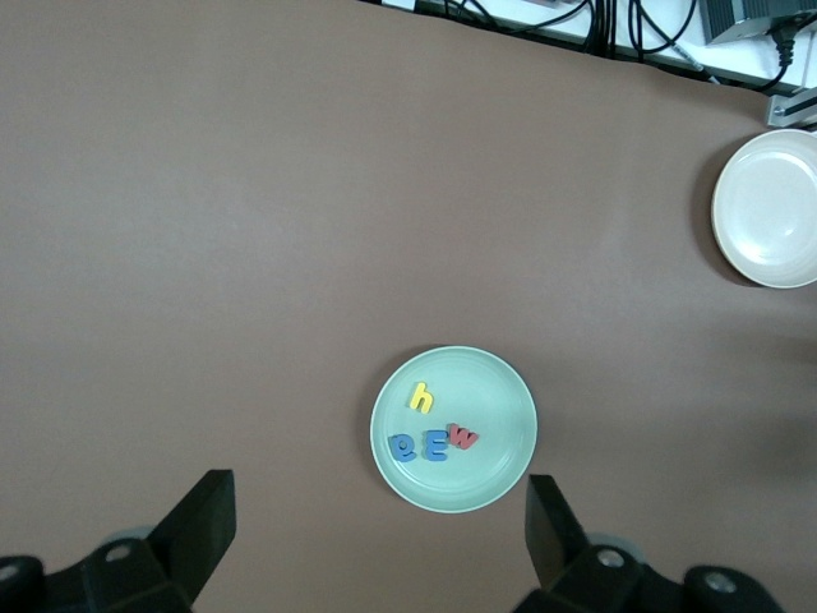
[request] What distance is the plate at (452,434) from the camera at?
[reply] 59.7 cm
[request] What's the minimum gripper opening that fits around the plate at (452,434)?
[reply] 19.8 cm
